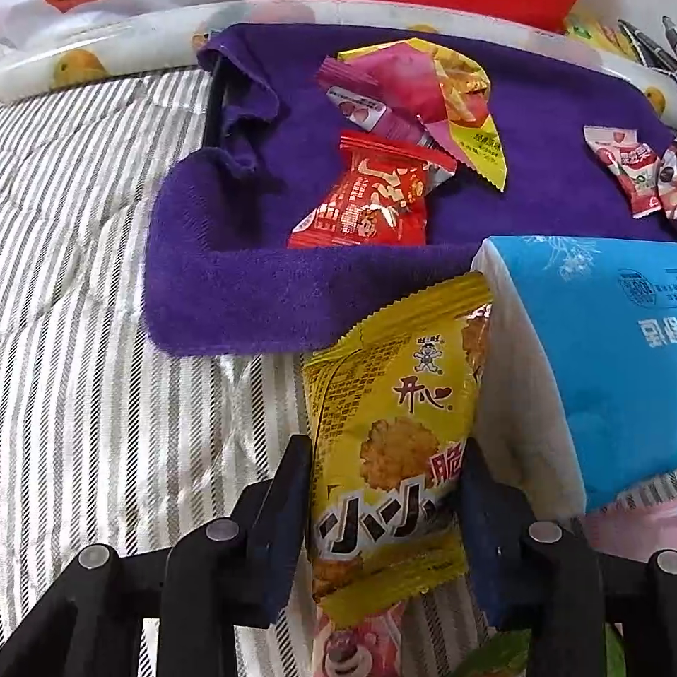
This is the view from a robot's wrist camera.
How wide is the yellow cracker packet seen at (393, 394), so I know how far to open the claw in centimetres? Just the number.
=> 3.4
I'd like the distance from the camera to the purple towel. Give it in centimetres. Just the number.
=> 13.2
